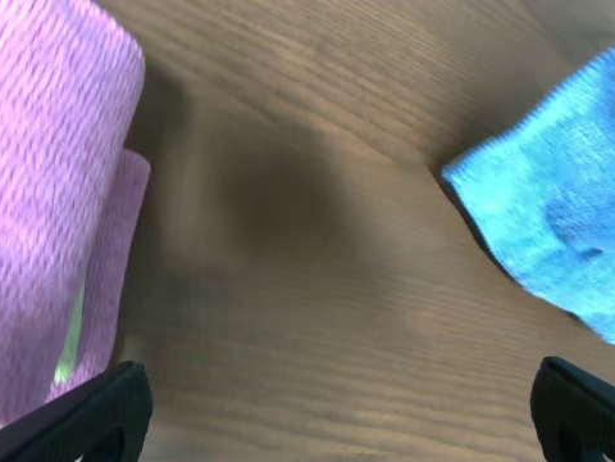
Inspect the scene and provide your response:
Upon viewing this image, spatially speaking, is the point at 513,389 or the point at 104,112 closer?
the point at 104,112

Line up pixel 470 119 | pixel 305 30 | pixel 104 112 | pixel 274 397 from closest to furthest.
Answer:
pixel 104 112 < pixel 274 397 < pixel 305 30 < pixel 470 119

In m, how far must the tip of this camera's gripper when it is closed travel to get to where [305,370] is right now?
0.137

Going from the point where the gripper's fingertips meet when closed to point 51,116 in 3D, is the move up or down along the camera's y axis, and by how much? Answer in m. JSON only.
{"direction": "up", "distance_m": 0.065}

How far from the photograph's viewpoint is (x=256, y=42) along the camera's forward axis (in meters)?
0.270

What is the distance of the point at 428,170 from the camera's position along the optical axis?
29.7cm

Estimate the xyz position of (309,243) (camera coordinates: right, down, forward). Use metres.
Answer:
(0.002, 0.007, 0.246)

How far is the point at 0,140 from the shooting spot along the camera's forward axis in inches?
4.38

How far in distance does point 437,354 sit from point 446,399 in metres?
0.027

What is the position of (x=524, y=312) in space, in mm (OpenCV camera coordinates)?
(161, 60, 297)

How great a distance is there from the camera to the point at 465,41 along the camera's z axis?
1.164 feet

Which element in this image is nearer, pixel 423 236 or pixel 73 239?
pixel 73 239

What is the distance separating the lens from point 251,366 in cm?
21.6

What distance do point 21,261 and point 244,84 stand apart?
0.183 m

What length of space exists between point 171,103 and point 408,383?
21.2cm

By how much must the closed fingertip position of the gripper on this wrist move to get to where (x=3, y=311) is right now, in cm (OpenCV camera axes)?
(-7.8, -1.5, 0.8)

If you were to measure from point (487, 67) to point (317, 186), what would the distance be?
216 millimetres

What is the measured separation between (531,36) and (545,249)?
244mm

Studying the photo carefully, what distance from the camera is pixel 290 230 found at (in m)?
0.244

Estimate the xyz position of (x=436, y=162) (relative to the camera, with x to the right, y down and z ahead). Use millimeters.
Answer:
(96, -51, 302)

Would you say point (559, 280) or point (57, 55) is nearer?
point (57, 55)

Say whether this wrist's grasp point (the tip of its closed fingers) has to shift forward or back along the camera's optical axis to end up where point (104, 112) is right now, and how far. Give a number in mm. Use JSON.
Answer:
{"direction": "forward", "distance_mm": 34}

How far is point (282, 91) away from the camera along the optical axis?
268mm

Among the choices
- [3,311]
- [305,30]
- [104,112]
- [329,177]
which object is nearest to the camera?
[3,311]

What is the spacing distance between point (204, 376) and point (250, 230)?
7.9 cm

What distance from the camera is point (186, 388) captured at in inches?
7.96

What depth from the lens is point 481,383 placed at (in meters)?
0.266
